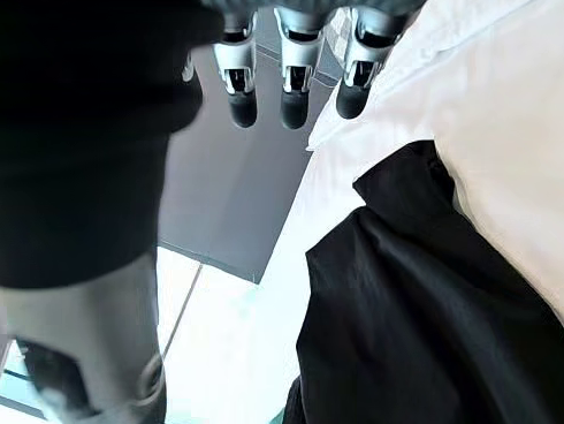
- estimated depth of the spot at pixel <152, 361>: 7.1 cm
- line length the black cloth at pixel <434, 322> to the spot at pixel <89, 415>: 19.7 cm
